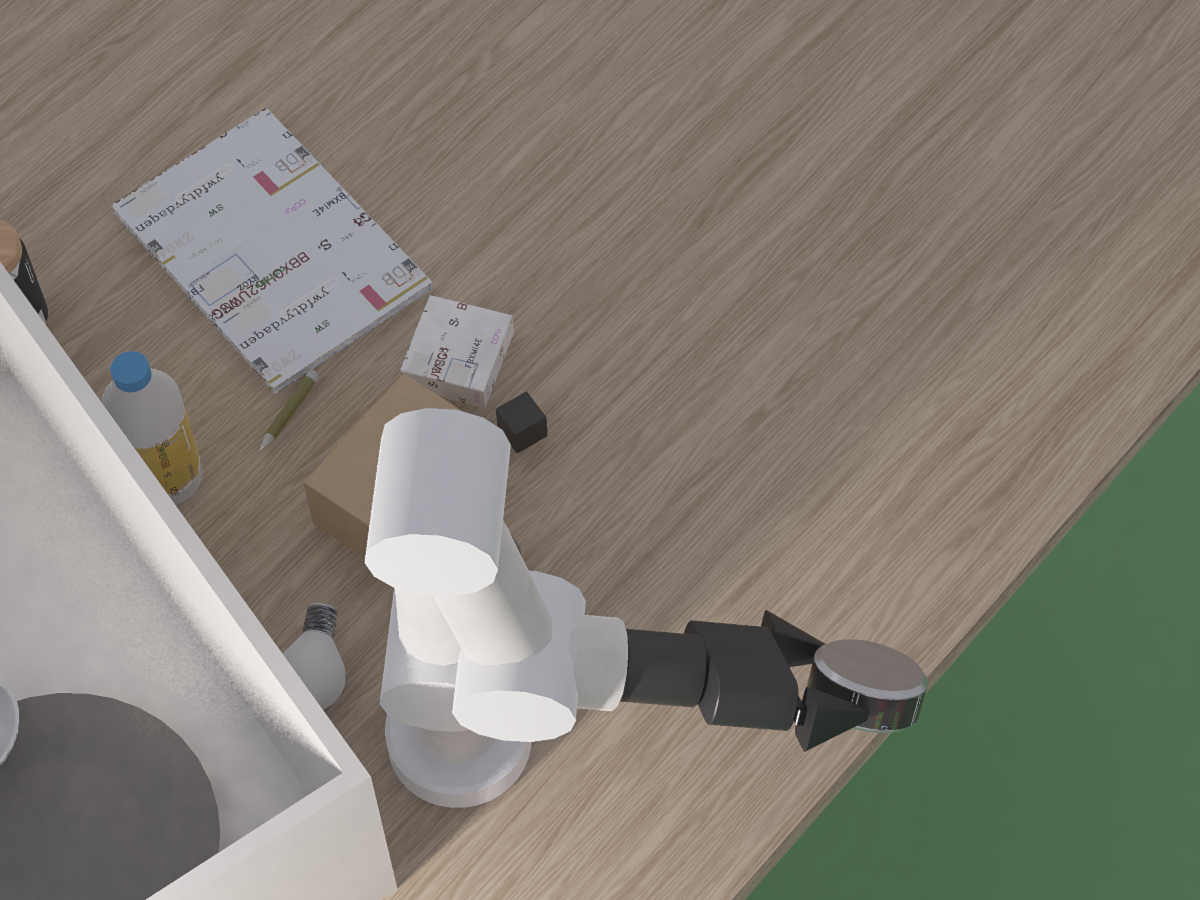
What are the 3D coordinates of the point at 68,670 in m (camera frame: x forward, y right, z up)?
(2.023, -0.426, -0.177)

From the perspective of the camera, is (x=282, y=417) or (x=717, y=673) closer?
(x=717, y=673)

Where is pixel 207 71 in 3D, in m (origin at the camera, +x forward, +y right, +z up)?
(2.331, -0.362, 0.349)

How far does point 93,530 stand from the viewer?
2087 millimetres

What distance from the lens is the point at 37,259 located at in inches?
87.72

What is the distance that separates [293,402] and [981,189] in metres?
0.640

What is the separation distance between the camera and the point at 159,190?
2251mm

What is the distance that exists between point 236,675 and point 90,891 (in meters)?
0.196

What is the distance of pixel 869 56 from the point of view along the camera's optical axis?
7.642ft

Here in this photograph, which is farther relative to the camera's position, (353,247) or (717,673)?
(353,247)

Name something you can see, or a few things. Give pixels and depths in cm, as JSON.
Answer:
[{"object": "pen", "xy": [290, 407], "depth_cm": 213.6}, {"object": "bottle", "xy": [154, 423], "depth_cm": 199.7}]

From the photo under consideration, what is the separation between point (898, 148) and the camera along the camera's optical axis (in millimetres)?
2276

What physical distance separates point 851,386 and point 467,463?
0.609m

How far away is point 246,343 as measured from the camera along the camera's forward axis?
2.169m

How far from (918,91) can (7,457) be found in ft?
2.875

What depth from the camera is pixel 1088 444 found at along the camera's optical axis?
6.950 ft

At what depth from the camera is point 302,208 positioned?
2239 millimetres
